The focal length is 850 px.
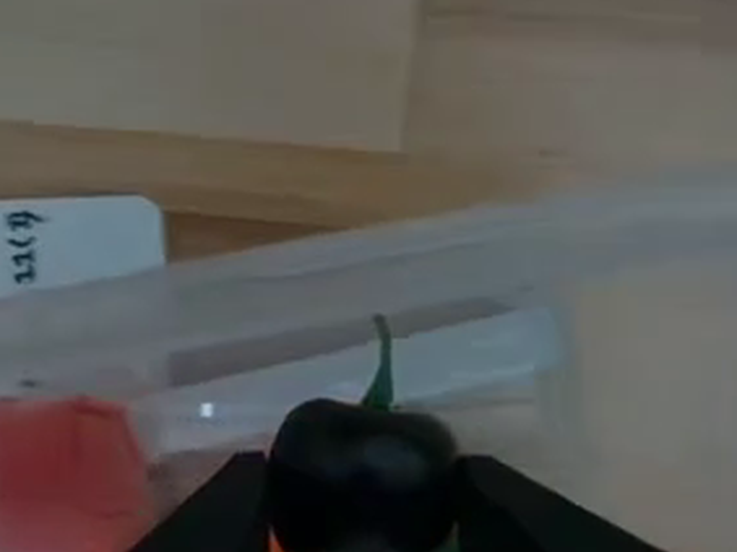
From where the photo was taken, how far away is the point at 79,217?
0.145 metres

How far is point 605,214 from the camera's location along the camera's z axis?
153 millimetres

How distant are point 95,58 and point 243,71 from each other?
2.5cm

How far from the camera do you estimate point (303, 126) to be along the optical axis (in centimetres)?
14.5

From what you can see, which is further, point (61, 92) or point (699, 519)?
point (699, 519)

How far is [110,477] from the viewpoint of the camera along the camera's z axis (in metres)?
0.129

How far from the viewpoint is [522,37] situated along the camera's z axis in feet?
0.474

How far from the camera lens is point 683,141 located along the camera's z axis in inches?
5.93

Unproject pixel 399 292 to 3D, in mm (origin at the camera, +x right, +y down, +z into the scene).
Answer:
(5, 3, 153)

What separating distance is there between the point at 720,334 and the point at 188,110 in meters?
0.103

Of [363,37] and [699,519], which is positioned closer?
[363,37]

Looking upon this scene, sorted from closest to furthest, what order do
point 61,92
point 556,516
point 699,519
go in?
point 556,516
point 61,92
point 699,519

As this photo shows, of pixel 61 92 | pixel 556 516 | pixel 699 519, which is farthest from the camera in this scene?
pixel 699 519

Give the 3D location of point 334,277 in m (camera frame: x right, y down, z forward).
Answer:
(-0.006, 0.000, 0.151)

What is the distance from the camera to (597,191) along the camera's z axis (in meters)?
0.152

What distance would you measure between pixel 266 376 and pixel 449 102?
0.057m

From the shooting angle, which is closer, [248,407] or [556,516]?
[556,516]

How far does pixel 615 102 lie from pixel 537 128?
0.013m

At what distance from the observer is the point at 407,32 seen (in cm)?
14.3

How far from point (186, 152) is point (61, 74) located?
0.95 inches

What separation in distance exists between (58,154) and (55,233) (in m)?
0.013

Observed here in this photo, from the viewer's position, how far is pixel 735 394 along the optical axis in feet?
0.534

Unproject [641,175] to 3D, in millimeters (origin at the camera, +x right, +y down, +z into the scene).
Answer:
(46, -17, 152)
